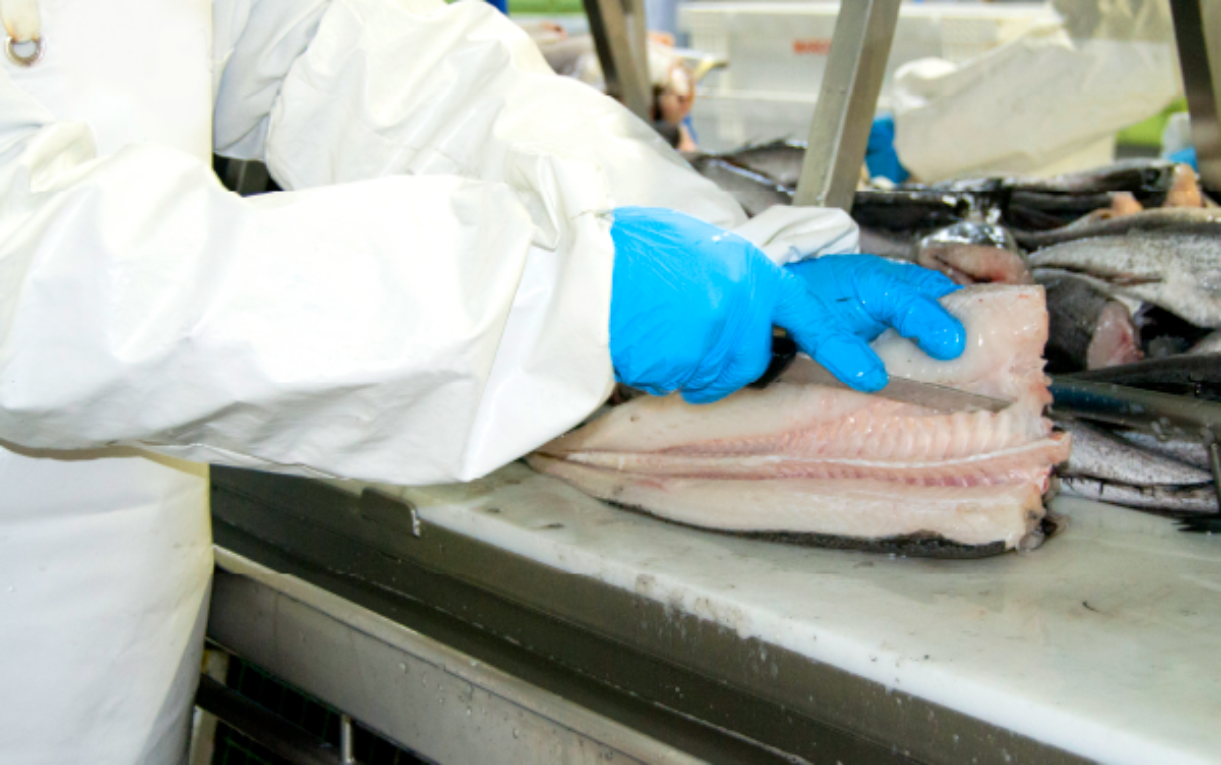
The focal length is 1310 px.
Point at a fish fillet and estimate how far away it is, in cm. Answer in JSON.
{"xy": [847, 444], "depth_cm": 90.2}
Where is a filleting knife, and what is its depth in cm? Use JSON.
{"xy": [894, 389], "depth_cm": 83.5}
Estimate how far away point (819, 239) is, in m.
0.93
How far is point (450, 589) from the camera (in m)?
0.90
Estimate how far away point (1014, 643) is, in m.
0.69
